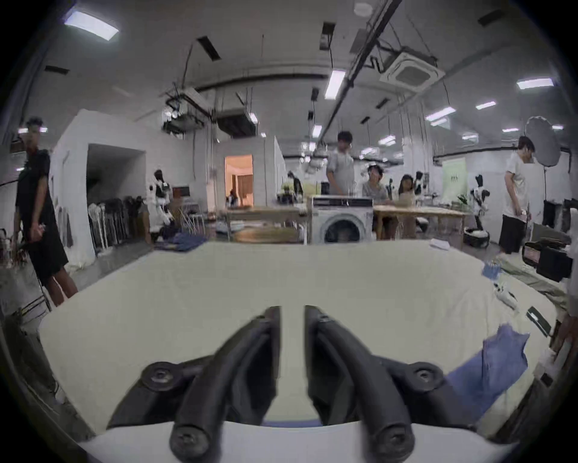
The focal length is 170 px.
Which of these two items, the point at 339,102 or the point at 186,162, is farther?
the point at 186,162

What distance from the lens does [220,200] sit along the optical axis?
6.212 m

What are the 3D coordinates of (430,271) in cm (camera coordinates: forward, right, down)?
(57.3, 61.7, 17.2)

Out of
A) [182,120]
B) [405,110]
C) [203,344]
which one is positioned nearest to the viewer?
[203,344]

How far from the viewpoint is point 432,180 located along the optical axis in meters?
4.907

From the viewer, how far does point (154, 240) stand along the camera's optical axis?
2917mm

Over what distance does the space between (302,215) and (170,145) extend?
5.335m

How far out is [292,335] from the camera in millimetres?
346

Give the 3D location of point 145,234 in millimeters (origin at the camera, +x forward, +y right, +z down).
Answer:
(3500, -3816, 74)

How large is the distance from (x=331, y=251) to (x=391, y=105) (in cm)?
841.5

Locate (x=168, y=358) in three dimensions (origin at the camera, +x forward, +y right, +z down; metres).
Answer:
(0.229, -0.248, 0.259)

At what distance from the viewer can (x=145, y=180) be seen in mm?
3418

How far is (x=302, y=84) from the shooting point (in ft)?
15.720

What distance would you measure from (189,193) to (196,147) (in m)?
1.727

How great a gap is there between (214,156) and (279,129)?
3729 millimetres

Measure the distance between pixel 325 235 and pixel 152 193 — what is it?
341.2 cm

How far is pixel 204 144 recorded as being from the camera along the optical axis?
510.1cm

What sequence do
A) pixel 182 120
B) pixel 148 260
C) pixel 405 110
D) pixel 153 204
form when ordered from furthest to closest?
pixel 405 110 → pixel 182 120 → pixel 153 204 → pixel 148 260

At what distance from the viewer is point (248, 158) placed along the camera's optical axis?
19.737 ft

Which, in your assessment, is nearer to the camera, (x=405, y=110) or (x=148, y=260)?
(x=148, y=260)

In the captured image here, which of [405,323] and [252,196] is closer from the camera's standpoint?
[405,323]

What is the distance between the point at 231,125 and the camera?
4607mm

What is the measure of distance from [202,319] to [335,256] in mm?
656
